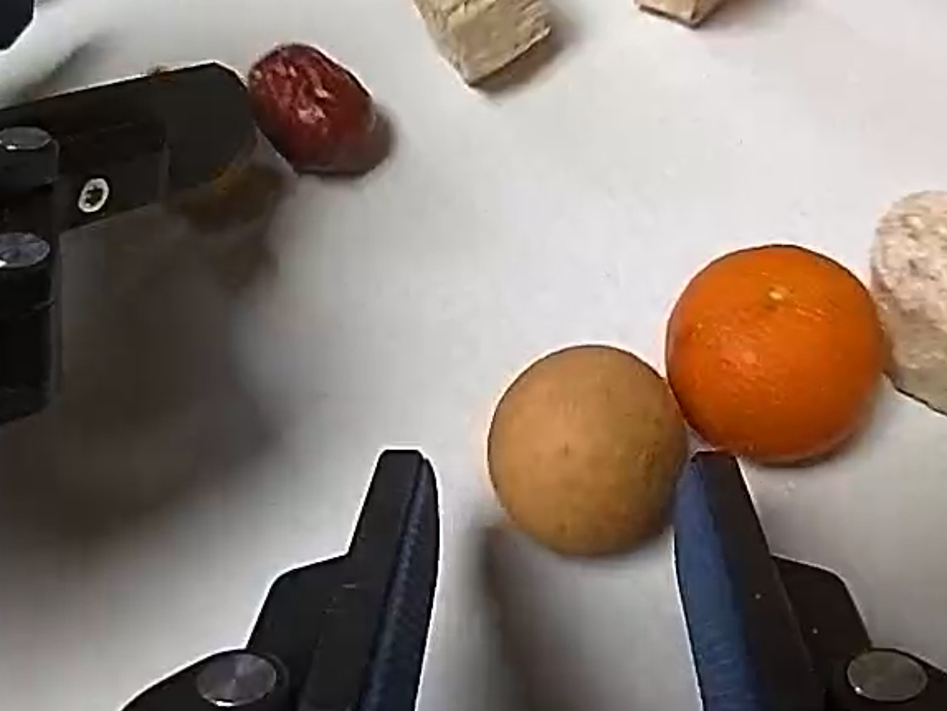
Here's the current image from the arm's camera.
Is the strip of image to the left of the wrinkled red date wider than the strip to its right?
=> No
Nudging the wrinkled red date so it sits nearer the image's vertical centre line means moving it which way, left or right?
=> Right
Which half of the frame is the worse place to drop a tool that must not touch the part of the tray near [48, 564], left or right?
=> Left
